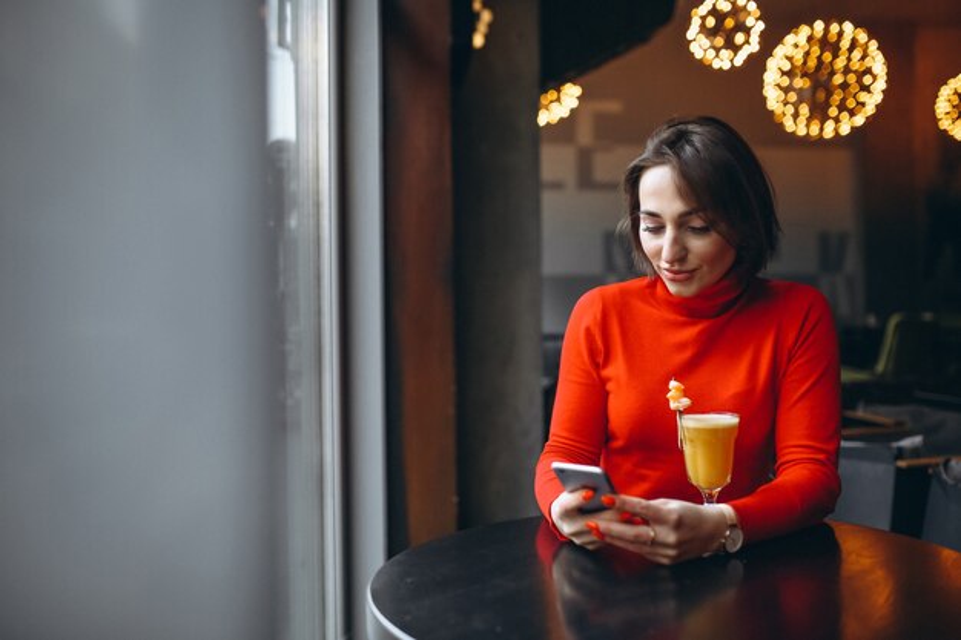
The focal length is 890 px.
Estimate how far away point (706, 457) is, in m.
1.214
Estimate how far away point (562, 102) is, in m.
4.643
